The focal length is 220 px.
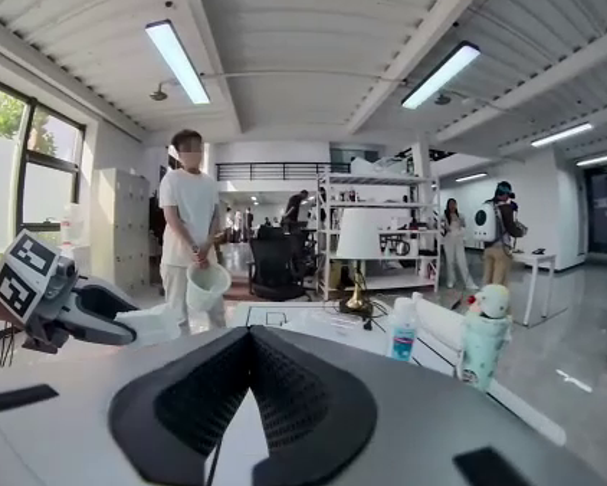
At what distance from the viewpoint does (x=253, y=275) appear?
8.365 feet

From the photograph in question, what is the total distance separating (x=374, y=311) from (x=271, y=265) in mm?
1873

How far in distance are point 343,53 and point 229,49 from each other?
1.20 m

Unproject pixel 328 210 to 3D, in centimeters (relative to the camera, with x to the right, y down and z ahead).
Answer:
(37.4, -46.8, 320.9)

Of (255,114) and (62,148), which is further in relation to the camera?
(255,114)

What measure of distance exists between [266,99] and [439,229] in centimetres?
338.2

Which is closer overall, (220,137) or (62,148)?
(62,148)

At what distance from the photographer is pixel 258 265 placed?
2.51 metres

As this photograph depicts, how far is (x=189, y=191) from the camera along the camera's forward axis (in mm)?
1192

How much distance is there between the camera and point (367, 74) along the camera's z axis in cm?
222.8

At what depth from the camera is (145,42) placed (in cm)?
118.5

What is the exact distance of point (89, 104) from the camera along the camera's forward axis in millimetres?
1553

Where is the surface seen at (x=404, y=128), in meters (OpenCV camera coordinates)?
(2.023, -2.100, 3.810)

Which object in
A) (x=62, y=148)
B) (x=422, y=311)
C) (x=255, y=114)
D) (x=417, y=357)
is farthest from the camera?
(x=255, y=114)

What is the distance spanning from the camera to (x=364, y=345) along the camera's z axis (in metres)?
0.58

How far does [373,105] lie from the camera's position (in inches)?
105.85

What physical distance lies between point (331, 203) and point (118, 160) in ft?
11.37

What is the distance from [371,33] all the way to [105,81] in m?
3.05

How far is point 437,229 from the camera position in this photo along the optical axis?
11.584 feet

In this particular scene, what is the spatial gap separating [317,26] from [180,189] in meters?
1.91

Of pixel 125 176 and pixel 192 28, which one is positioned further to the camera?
pixel 125 176

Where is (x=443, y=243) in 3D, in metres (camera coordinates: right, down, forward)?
(2.561, 0.052, 3.829)

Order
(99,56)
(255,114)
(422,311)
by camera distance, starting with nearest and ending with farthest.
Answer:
(422,311)
(99,56)
(255,114)
